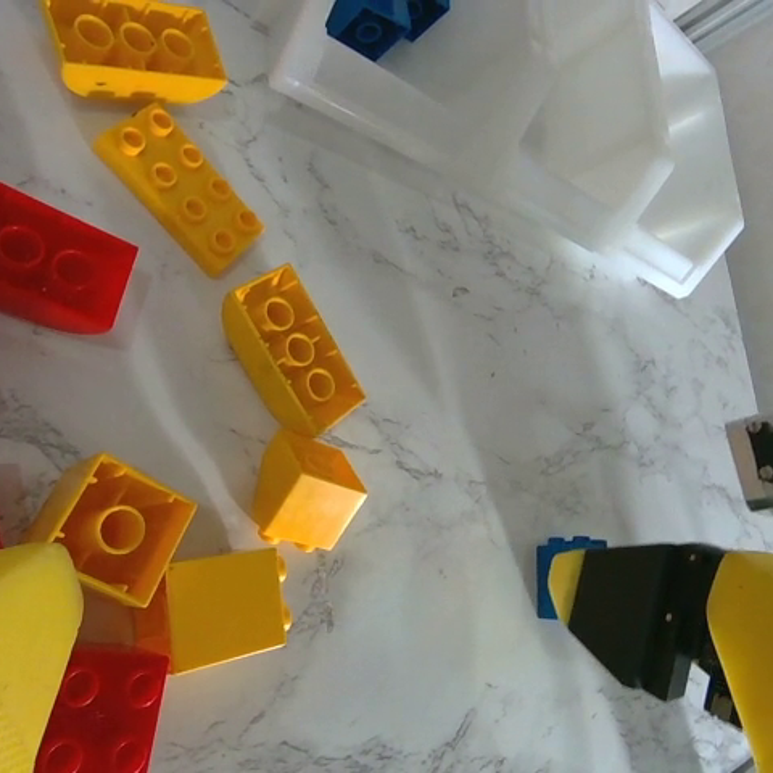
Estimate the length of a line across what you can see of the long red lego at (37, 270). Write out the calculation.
True size ≈ 3.6 cm
Endpoints: (17, 316), (65, 212)
Apparent size = √((65 − 17)² + (316 − 212)²) = 115 px
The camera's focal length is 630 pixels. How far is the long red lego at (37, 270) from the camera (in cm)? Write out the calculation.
Distance = focal length × true size / apparent size = 630 × 3.6 / 115 = 19.7 cm
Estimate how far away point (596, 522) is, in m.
0.390
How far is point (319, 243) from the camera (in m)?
0.294
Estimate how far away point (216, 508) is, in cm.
23.4
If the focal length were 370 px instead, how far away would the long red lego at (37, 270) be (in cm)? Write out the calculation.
Distance = focal length × true size / apparent size = 370 × 3.6 / 115 = 11.6 cm
